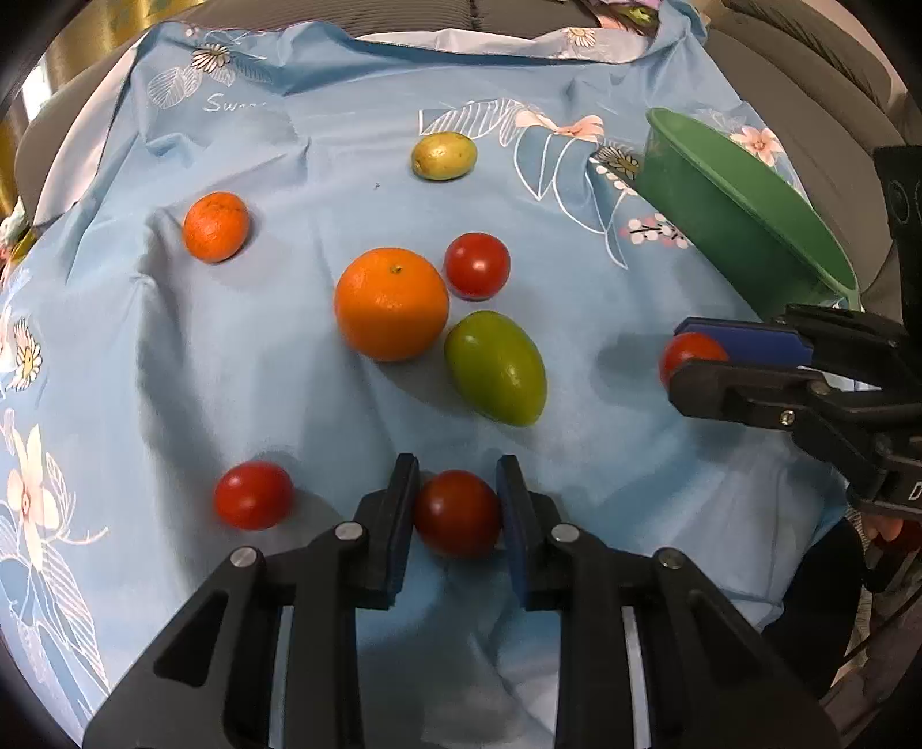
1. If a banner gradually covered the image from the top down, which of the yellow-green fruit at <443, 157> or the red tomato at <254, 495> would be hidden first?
the yellow-green fruit
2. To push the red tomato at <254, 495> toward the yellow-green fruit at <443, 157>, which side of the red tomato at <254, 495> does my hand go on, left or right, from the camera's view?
left
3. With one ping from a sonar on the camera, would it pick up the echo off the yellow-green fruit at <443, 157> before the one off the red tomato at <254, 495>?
no
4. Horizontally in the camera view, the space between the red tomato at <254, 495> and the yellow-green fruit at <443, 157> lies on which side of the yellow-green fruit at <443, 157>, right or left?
left
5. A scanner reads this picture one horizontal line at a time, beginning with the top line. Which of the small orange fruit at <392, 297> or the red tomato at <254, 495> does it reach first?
the small orange fruit
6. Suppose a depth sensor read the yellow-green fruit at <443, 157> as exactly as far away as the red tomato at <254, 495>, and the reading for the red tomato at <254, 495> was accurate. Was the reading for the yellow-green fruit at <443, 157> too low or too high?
too low
